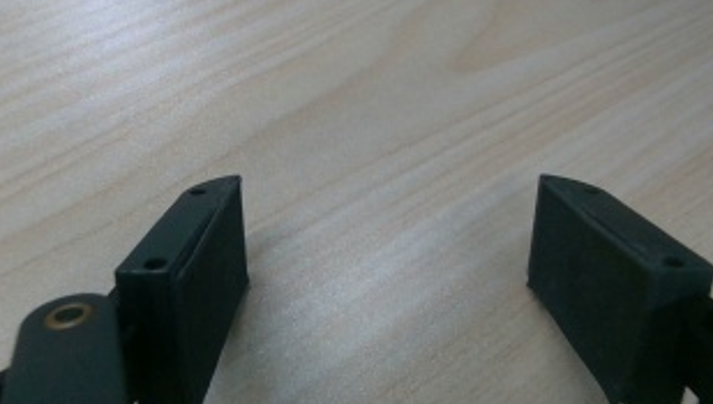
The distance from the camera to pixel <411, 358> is 10.3 cm.
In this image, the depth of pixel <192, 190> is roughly 8.5 cm.
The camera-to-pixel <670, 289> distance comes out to 6.5 cm.
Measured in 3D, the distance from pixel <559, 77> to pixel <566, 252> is 7.4 cm.
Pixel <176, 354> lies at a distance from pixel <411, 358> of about 5.2 cm.
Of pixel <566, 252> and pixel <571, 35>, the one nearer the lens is pixel <566, 252>.
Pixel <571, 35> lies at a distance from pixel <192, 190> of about 12.0 cm.
